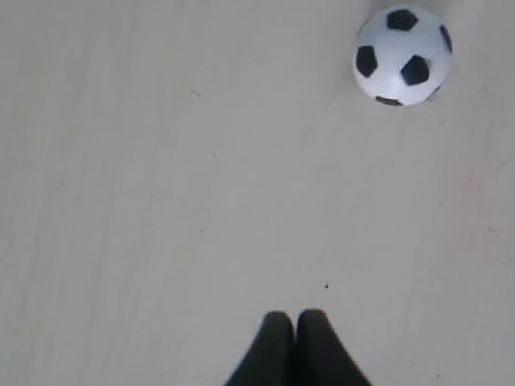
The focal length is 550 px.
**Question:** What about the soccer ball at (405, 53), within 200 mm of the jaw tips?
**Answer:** yes

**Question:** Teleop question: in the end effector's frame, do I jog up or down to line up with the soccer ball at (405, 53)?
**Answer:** up

